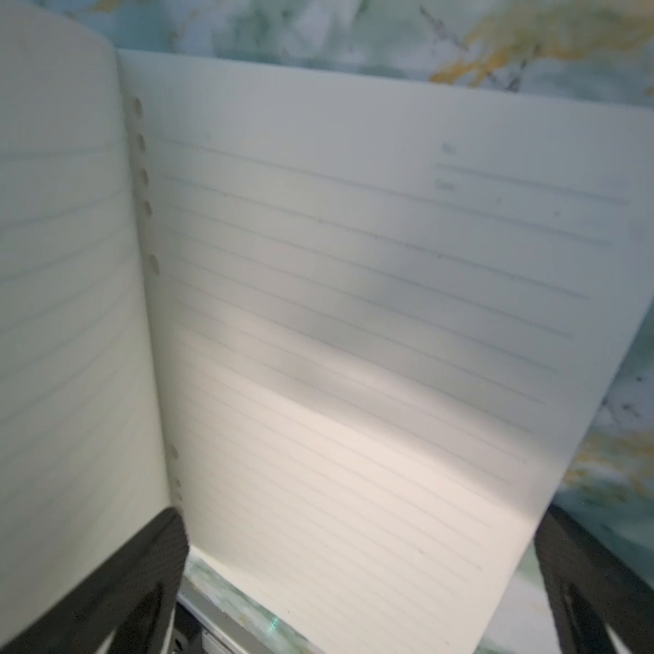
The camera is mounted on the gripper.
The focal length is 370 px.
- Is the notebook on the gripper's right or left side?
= left
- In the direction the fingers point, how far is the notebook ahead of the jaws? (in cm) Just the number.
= 3.9
